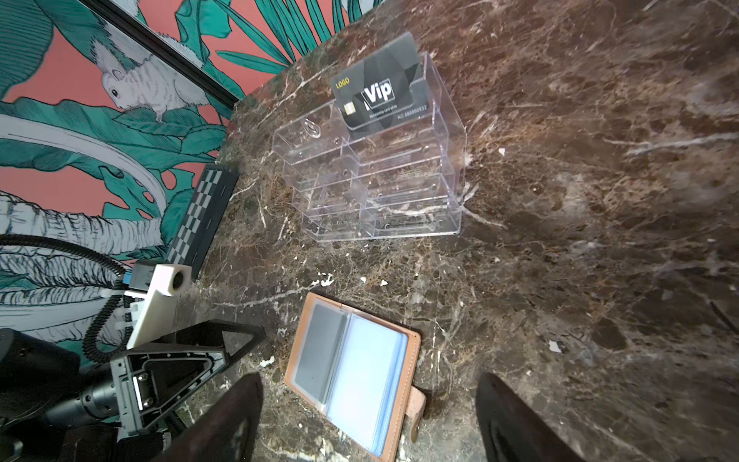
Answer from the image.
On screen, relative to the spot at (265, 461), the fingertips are higher.
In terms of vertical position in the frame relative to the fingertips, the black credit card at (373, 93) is further up.
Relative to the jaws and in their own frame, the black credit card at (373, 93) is 0.00 m right, 0.09 m up and 0.20 m forward.
